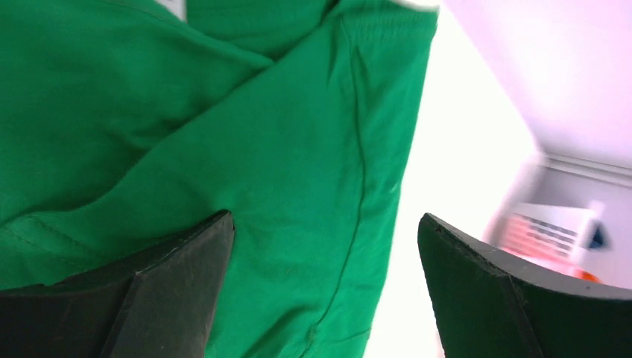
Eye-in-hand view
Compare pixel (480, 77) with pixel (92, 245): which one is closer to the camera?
pixel (92, 245)
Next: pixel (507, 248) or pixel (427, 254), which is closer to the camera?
pixel (427, 254)
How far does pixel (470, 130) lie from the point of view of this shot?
12in
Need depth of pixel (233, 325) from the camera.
7in
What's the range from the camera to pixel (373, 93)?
7in
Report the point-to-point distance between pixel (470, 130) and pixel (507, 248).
10in
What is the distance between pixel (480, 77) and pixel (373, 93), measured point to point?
6in
